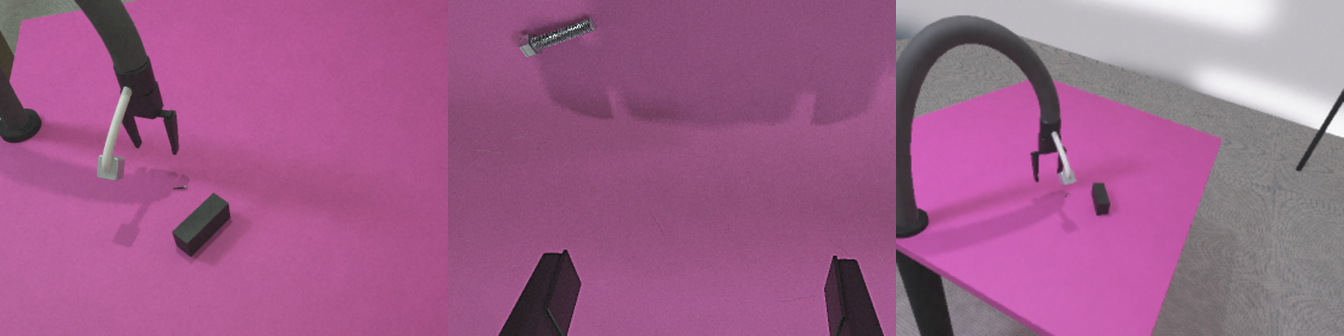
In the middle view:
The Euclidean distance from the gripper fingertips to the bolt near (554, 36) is 8.4 cm.
